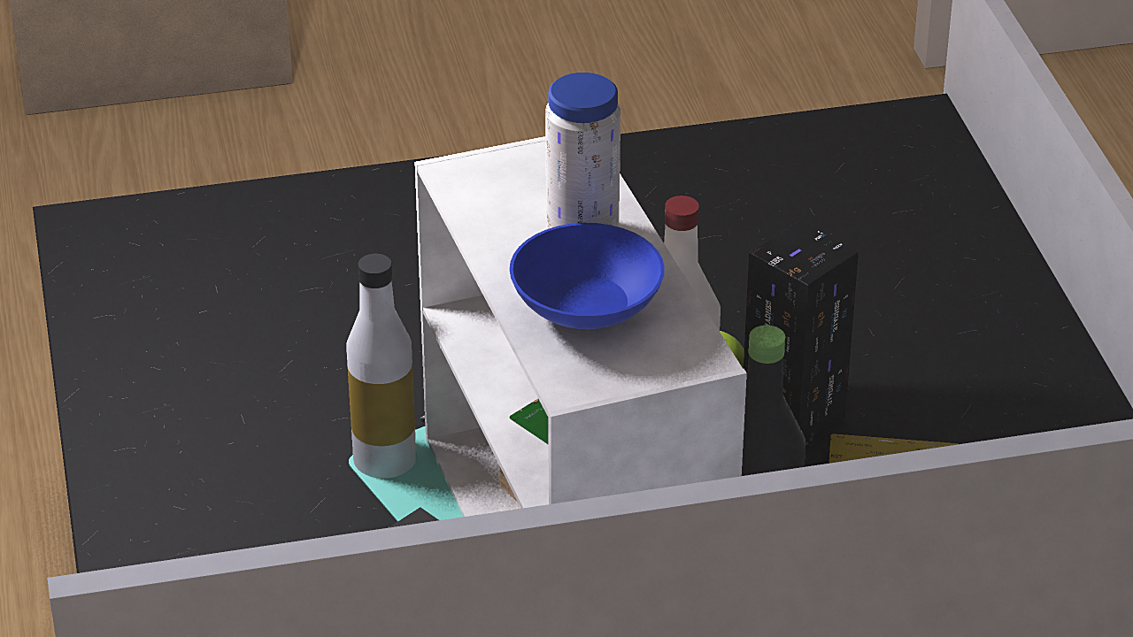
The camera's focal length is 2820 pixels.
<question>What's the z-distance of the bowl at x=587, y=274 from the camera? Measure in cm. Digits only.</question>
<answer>237</answer>
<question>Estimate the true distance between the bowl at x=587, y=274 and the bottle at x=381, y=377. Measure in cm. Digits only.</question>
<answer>30</answer>
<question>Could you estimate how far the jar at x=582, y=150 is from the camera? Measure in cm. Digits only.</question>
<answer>233</answer>
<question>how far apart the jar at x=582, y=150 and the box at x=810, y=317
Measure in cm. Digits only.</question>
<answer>37</answer>
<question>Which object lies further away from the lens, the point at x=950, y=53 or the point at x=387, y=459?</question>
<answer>point at x=950, y=53</answer>
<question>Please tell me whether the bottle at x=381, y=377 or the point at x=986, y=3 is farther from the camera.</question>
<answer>point at x=986, y=3</answer>
